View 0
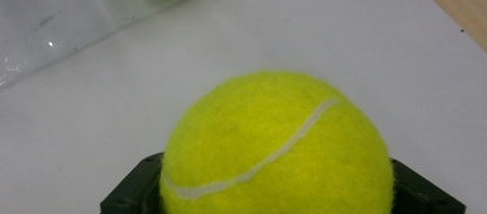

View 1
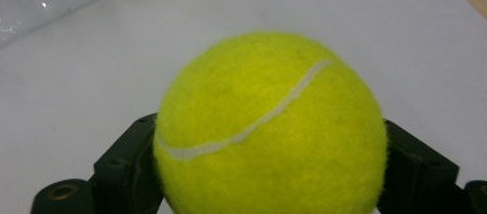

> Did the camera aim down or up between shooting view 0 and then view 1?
down
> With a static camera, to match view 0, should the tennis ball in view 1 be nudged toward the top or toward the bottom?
toward the bottom
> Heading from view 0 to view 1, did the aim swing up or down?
down
